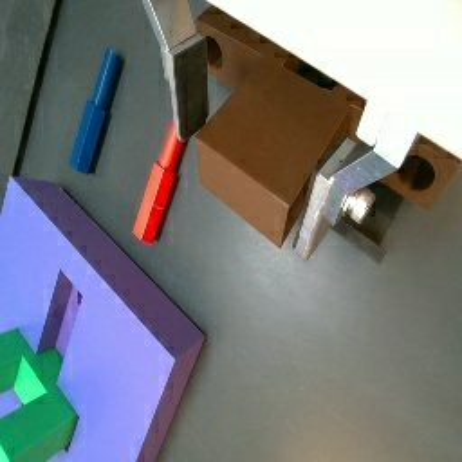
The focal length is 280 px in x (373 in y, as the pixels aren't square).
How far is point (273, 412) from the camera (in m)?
0.236
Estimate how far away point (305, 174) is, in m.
0.144
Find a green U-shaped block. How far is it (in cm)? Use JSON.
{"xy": [46, 425], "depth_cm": 23.4}
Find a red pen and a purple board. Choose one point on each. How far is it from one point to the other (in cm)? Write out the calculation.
Red pen: pixel (163, 179), depth ≈ 25.5 cm
Purple board: pixel (130, 354), depth ≈ 22.7 cm
Difference in the image plane ≈ 11.2 cm
Depth difference = 25.5 - 22.7 = 2.8 cm
Straight-line distance = √(difference in the image plane² + depth difference²) = √(11.2² + 2.8²) = 11.5 cm
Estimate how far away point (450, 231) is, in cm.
18.6
